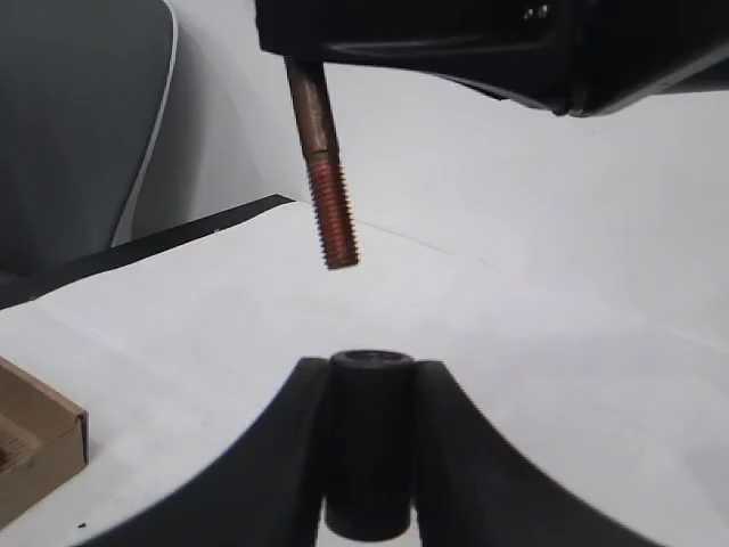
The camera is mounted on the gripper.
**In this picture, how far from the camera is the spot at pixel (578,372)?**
49.6 centimeters.

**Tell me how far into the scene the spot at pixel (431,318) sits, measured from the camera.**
54.9 centimeters.

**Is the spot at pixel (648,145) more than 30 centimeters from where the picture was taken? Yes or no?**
Yes.

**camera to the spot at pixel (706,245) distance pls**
52.7 centimeters.

